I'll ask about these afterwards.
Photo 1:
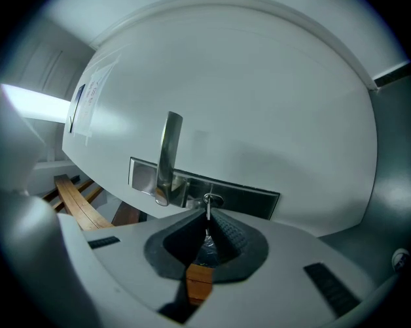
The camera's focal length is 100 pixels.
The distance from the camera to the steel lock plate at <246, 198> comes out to 6.8 inches.
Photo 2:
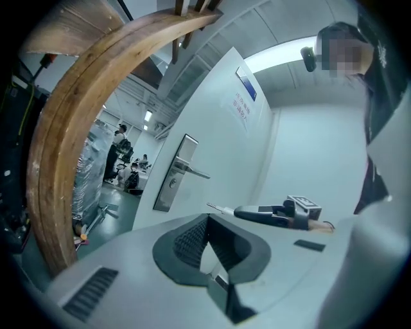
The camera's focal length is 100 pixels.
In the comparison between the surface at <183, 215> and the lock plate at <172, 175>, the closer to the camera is the lock plate at <172, 175>.
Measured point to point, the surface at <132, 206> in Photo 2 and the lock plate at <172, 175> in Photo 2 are 75.7 inches apart.
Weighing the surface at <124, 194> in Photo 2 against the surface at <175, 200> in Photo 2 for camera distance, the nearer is the surface at <175, 200> in Photo 2.
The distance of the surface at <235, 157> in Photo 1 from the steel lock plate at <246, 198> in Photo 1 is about 3.2 inches.
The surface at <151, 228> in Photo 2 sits 2.5 inches from the camera.
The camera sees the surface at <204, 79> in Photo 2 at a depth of 15.1 inches.
